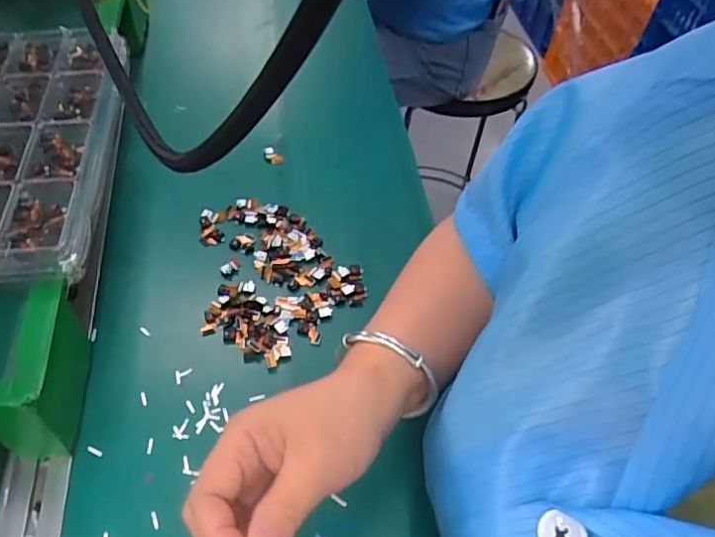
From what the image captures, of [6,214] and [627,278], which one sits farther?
[6,214]

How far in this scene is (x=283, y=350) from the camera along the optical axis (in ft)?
1.42

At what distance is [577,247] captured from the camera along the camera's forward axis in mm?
251

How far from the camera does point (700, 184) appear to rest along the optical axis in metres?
0.23

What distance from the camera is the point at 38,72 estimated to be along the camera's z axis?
0.48m

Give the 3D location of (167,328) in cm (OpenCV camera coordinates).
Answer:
(-15.5, 4.9, 44.4)

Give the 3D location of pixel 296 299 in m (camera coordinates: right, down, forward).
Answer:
(-0.052, 0.027, 0.467)

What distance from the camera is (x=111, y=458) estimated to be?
36.5cm

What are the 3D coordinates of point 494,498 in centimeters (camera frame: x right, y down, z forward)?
(6.0, 10.4, 25.5)

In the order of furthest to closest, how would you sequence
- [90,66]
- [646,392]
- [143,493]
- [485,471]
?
[90,66], [143,493], [485,471], [646,392]

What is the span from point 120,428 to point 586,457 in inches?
11.78

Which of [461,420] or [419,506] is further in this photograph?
[419,506]

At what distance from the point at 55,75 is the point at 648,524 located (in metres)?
0.52

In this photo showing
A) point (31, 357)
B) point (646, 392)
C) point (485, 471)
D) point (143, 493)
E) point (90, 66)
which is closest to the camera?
point (646, 392)

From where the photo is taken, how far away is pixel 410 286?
36.7cm

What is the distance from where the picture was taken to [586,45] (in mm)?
1559

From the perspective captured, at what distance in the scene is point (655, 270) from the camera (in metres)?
0.24

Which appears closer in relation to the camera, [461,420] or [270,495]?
[270,495]

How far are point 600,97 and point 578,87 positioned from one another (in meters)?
0.02

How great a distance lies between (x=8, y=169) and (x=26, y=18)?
367mm

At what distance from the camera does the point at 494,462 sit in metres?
0.26

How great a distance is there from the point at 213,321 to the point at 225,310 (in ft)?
0.04

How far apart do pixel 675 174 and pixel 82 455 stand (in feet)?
1.21
